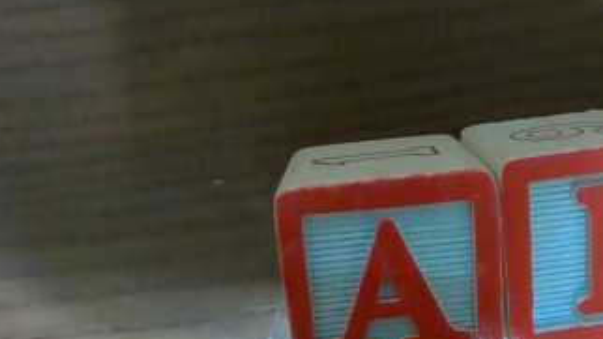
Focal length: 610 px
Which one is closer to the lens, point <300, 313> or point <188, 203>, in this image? point <300, 313>
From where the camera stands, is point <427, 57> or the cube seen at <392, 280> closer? cube seen at <392, 280>
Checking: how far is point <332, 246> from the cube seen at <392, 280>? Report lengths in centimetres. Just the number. 0.9
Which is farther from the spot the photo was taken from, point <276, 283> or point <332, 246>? point <276, 283>
